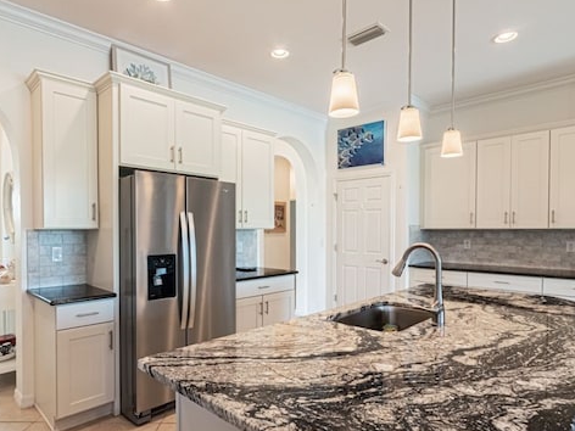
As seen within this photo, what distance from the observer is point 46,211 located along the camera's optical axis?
8.02 ft

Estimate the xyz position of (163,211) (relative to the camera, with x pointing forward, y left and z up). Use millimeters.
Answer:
(2565, 913, 30)

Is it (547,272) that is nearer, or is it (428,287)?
(428,287)

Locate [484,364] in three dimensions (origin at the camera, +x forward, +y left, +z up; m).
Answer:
(1.23, -0.64, -0.49)

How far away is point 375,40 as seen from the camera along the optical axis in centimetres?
304

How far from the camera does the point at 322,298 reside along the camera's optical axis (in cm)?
527

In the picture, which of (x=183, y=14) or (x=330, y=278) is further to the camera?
(x=330, y=278)

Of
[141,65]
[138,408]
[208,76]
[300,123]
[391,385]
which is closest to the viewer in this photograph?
[391,385]

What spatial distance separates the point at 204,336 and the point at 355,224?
2.75 m

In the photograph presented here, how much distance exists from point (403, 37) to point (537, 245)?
2783 millimetres

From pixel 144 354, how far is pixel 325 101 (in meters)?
3.53

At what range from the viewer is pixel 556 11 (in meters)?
2.67

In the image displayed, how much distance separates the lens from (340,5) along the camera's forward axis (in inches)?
99.2

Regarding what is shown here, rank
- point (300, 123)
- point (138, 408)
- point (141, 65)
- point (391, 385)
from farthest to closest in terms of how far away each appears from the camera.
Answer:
point (300, 123), point (141, 65), point (138, 408), point (391, 385)

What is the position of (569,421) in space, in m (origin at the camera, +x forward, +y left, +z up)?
(0.86, -0.64, -0.47)

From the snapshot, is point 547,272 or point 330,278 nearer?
point 547,272

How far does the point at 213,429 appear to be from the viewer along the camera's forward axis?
1.13 meters

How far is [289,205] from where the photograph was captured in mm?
6864

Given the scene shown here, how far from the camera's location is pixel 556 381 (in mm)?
1099

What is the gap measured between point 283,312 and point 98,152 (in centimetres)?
233

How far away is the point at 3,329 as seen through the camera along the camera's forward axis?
11.4 feet

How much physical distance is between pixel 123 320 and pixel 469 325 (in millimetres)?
2178

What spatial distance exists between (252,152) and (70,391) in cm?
267
